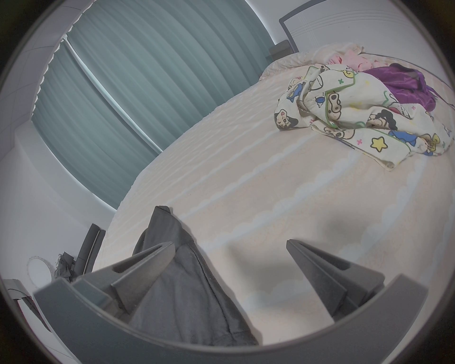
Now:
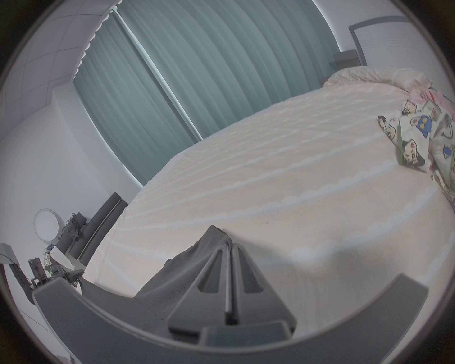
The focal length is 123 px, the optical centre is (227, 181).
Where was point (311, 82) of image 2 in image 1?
[251, 80]
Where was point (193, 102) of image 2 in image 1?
[147, 120]
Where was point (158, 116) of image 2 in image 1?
[118, 139]
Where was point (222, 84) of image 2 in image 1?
[171, 98]
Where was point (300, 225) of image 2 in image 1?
[204, 188]
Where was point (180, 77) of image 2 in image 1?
[131, 99]
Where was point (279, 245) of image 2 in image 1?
[193, 202]
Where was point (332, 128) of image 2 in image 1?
[243, 121]
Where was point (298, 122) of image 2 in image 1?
[225, 122]
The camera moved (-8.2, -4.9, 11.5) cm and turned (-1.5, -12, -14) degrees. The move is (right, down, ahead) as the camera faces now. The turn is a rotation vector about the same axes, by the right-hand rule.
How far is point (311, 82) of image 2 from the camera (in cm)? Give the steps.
Match in image 1: (251, 80)
Lens distortion: too large to triangulate
Depth by eye ≈ 82.6 cm
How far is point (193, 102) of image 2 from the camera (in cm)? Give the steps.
Match in image 1: (147, 120)
Lens distortion: too large to triangulate
Depth by eye ≈ 111.7 cm
